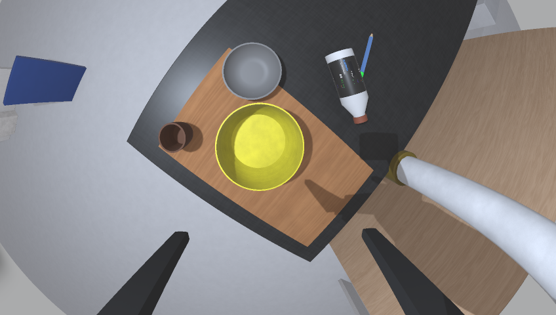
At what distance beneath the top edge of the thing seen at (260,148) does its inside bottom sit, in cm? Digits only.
7.4
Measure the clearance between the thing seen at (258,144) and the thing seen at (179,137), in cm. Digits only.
5.6
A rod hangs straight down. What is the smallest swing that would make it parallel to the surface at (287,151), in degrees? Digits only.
27
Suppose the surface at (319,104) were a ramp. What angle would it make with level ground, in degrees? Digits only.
0
